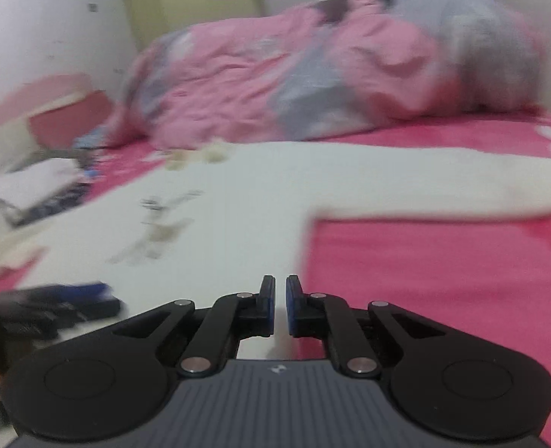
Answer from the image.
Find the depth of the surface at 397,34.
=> Around 386 mm
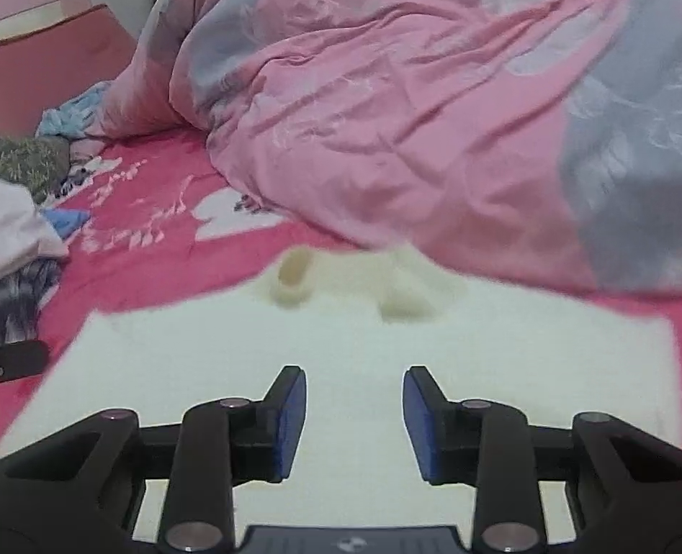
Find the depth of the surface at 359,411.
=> Around 309 mm
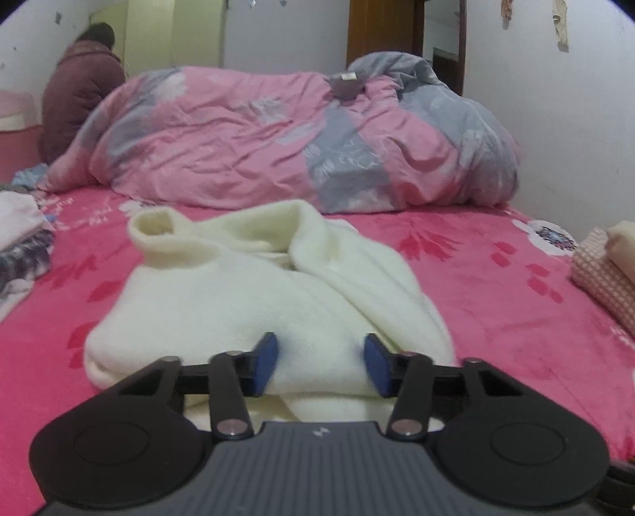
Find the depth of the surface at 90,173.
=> Around 739 mm
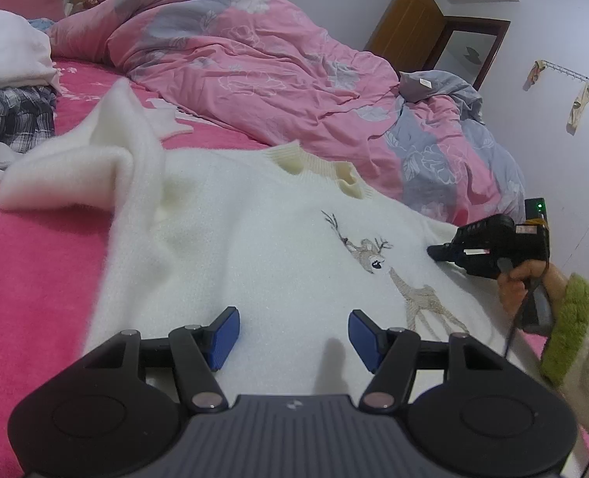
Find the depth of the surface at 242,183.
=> Around 248 mm
